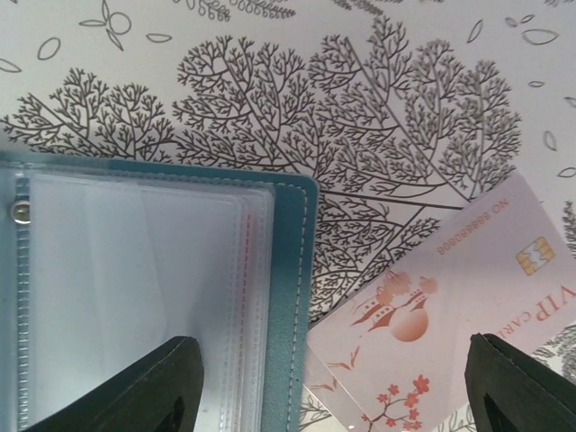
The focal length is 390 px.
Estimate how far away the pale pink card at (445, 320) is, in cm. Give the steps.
True size ≈ 9.5 cm
Edges: (328, 410), (559, 234)
Size in pixels = √((559 − 328)² + (410 − 234)²) = 290 px
Distance from the camera = focal length × true size ÷ size in pixels = 390 × 9.5 ÷ 290 = 12.8 cm
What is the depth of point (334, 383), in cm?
12.4
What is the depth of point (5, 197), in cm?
10.3
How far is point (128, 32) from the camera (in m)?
0.11
